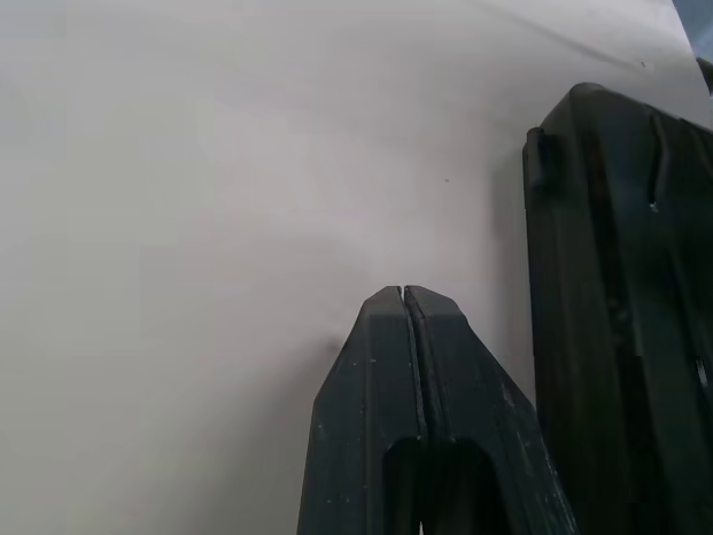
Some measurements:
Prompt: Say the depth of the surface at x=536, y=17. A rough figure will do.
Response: 22 centimetres or so.

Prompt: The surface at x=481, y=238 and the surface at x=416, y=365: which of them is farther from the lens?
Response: My answer is the surface at x=481, y=238.

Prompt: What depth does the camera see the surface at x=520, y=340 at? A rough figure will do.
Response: Looks like 12 centimetres.

